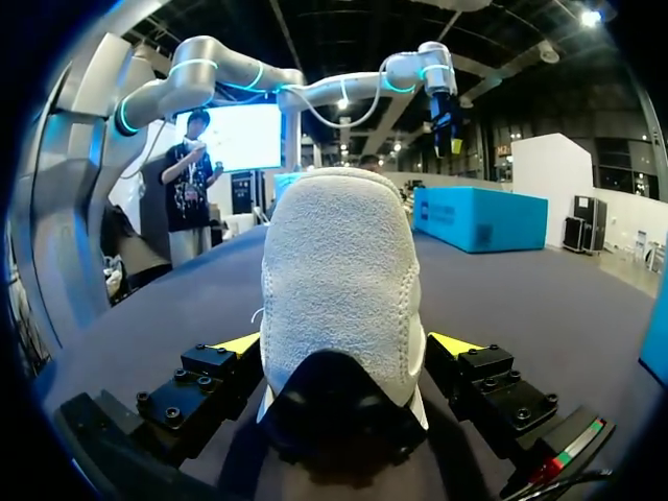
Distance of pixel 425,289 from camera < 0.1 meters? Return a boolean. false
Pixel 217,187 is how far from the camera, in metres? 3.78
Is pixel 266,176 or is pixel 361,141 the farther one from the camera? pixel 361,141
